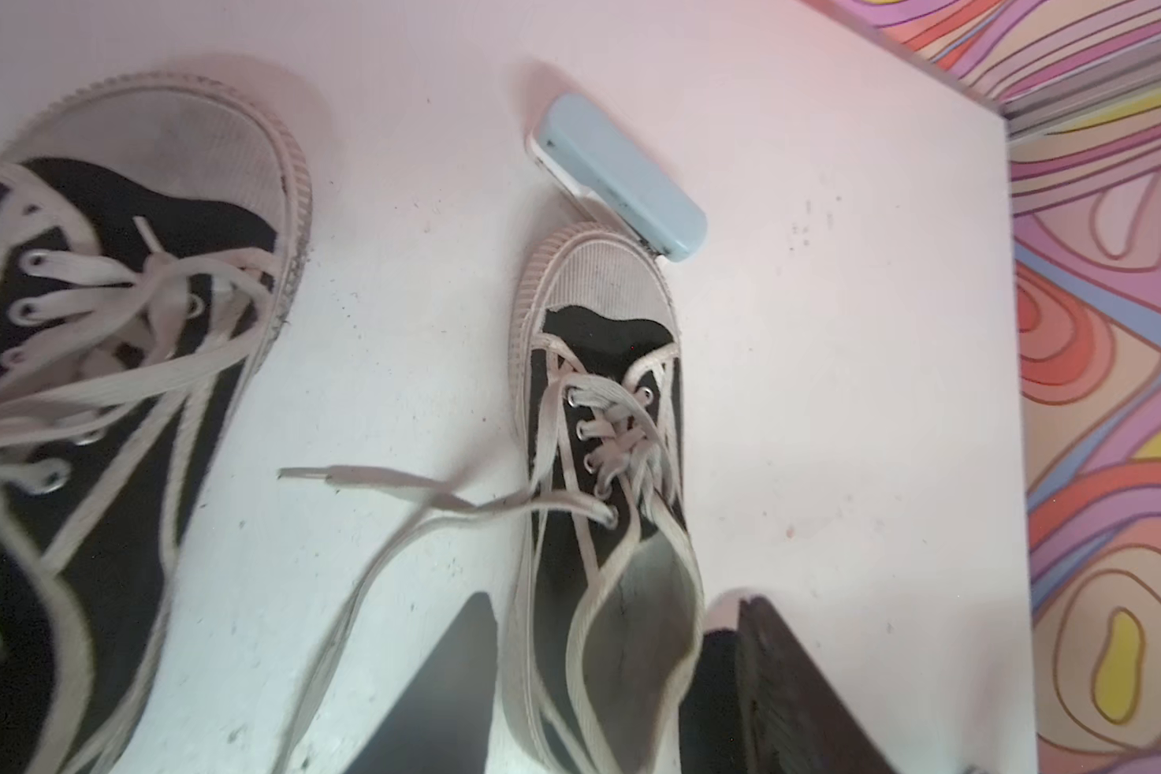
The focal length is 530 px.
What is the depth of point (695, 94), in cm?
35.9
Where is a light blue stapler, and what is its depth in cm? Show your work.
Pixel: (616, 176)
Endpoints: (543, 110), (692, 255)
Size in pixels = sqrt((692 - 543)^2 + (255 - 110)^2) = 208 px
Real size: about 10.3 cm
Distance from the camera = focal length * real size / size in pixels = 530 * 10.3 / 208 = 26.2 cm
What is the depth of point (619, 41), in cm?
33.3
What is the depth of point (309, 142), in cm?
24.3
